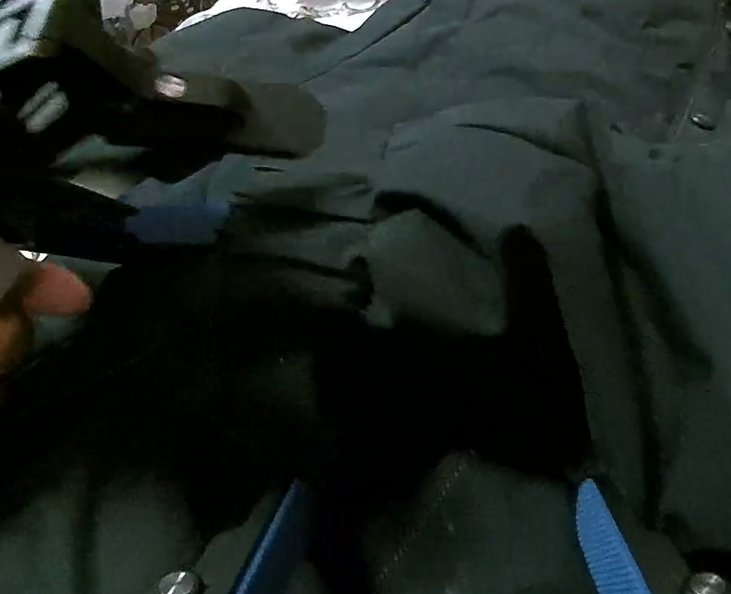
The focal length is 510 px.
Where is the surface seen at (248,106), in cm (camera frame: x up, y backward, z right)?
(4.3, -11.0, -2.7)

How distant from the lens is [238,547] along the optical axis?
8.2cm

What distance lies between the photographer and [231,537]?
0.279 feet

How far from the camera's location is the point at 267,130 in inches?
4.53

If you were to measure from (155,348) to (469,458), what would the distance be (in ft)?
0.372

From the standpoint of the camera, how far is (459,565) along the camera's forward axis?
113 millimetres

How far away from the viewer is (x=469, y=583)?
109 millimetres

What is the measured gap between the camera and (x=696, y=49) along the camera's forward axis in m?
0.246

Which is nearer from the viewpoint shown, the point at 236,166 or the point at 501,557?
the point at 501,557

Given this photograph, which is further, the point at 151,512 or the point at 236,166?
the point at 236,166

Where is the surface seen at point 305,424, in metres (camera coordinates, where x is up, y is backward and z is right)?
(-0.037, -0.146, -0.018)

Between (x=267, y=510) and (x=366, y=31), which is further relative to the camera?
(x=366, y=31)

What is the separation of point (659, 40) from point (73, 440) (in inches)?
14.37

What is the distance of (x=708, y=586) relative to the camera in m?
0.059

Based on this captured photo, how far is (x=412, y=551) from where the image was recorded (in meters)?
0.118

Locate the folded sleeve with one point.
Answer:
[434, 223]

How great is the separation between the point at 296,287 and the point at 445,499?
84mm

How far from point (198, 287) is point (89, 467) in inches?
2.93
